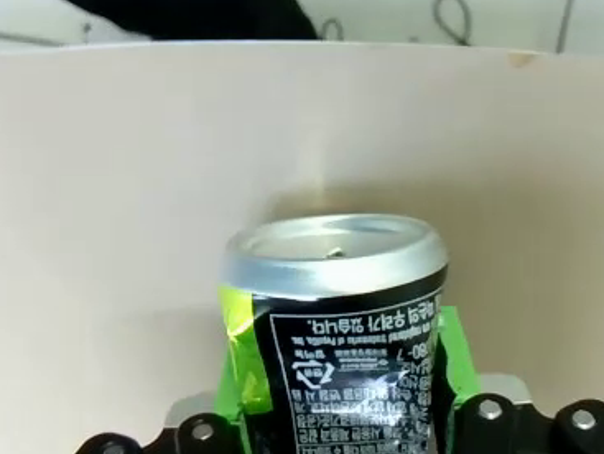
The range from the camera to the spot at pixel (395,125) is 5.7 in.
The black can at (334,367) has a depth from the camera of 4.4 in.
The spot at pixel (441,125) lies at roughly 5.7 in from the camera.
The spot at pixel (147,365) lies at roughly 6.7 in from the camera.
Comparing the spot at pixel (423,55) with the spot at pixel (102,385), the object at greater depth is the spot at pixel (102,385).
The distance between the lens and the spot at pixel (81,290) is 6.7 in.
